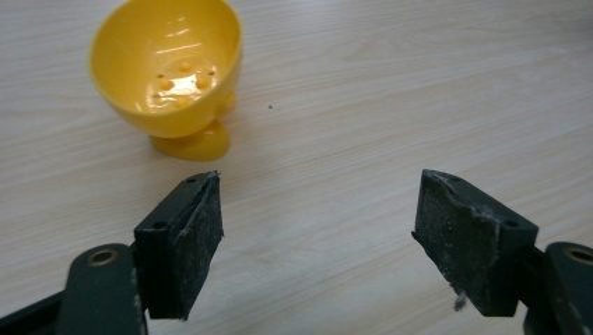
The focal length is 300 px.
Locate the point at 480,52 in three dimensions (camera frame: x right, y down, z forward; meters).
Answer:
(0.179, -0.113, 0.294)

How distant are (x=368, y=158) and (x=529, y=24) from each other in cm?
31.3

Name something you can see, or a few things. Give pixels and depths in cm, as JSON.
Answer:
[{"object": "yellow egg cup", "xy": [172, 77], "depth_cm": 19.1}]

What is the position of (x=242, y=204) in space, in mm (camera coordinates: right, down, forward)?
(-29, 20, 165)

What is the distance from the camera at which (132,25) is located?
183 mm

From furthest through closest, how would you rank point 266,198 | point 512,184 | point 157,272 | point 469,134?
point 469,134, point 512,184, point 266,198, point 157,272

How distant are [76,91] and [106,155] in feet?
0.234

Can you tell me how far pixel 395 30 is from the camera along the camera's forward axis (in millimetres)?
309

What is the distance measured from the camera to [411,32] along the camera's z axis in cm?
30.8

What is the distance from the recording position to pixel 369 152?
0.647 feet

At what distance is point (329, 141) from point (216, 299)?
11.6 cm

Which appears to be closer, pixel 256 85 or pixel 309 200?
pixel 309 200

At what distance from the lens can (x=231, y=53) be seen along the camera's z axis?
19.1 centimetres

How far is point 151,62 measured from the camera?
0.191m

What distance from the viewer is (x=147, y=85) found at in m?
0.182

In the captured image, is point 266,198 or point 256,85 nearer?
point 266,198

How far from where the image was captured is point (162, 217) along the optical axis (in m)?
0.070

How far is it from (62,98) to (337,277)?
21.4 centimetres
